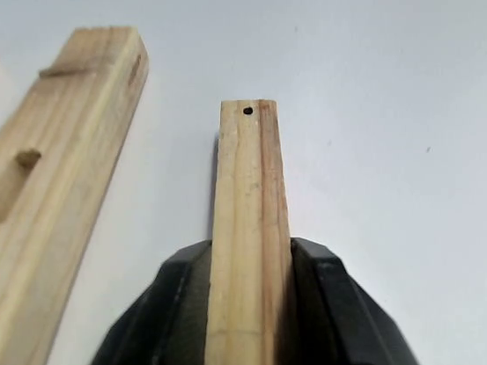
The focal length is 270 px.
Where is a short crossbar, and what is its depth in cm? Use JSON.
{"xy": [247, 177], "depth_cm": 10.6}
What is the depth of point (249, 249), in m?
0.090
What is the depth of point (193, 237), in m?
0.115
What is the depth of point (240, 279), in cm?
8.4
